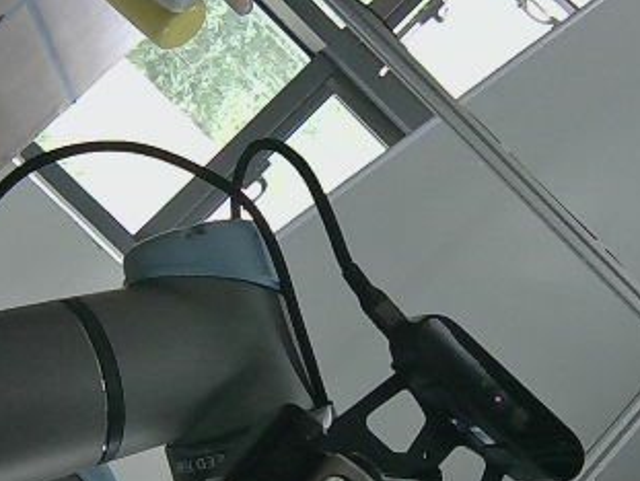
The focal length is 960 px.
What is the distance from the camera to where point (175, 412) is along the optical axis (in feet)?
1.424

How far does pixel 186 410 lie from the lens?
43.7 centimetres

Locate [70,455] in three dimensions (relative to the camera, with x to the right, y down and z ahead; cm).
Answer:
(-10.7, 9.2, 41.0)

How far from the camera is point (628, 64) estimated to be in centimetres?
240.4

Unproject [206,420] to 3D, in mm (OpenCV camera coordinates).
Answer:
(-53, 85, 447)

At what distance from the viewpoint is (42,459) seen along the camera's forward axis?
402 millimetres

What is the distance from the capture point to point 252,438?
1.110 feet

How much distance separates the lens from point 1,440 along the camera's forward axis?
38.7cm

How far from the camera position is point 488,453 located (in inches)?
15.57

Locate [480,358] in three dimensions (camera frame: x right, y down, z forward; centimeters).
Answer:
(6.5, 4.8, 38.5)

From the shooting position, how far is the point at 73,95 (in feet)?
4.400

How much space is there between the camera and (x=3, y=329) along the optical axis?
1.339ft
